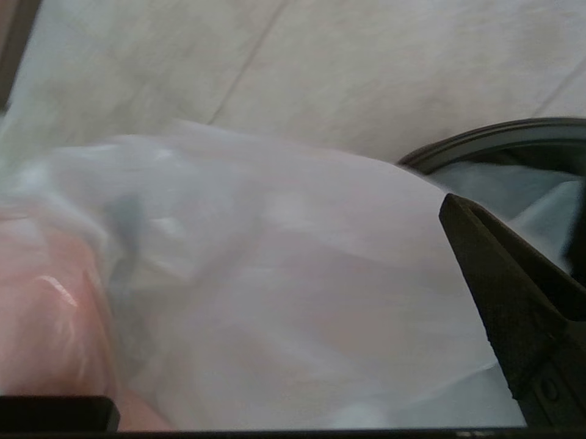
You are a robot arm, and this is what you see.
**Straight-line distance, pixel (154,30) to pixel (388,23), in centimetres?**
approximately 29.9 centimetres

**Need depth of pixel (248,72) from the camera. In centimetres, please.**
approximately 49.4 centimetres

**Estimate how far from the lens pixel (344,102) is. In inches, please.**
approximately 18.8 inches

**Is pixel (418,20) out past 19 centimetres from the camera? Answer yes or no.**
yes

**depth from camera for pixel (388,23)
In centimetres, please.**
approximately 44.2 centimetres

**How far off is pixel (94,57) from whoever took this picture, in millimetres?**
approximately 541 millimetres

